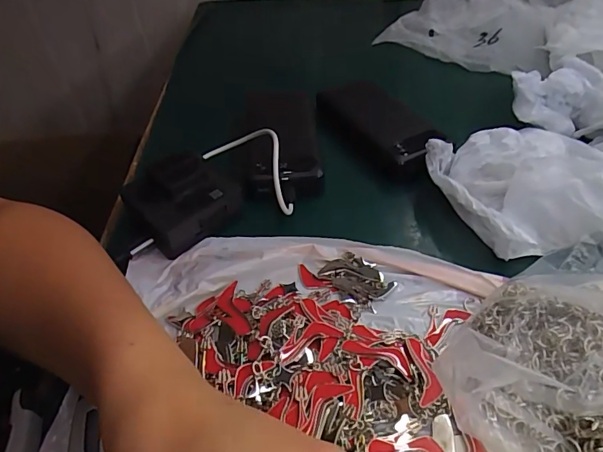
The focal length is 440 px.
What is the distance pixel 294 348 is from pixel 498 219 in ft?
0.589

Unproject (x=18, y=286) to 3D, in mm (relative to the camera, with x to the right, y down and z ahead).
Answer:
(-164, 35, 257)

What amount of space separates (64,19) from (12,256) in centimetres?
80.7

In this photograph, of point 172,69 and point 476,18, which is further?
point 172,69

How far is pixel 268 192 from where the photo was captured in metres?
0.397

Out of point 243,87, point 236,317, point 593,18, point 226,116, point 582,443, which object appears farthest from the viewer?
point 226,116

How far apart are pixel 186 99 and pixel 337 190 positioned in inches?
26.64

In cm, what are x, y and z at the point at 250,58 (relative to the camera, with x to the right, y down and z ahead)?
(-9.6, -31.3, 82.5)

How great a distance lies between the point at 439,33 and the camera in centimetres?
61.4

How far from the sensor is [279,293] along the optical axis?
32.2 cm

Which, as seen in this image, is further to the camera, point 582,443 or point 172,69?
point 172,69

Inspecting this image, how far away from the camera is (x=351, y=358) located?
279 mm

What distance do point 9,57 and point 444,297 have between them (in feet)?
3.439

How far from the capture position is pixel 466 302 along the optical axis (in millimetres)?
312

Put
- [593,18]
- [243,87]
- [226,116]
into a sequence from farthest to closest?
[226,116] > [243,87] > [593,18]

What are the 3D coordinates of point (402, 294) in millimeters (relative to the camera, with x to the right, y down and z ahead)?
(74, 50, 321)

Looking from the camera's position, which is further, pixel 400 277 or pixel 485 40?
pixel 485 40

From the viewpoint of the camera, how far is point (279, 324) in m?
0.299

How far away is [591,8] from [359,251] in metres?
0.367

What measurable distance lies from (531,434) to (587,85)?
0.327m

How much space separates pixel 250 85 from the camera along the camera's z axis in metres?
0.898

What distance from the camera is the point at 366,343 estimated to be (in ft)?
0.948

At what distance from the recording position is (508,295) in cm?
28.1
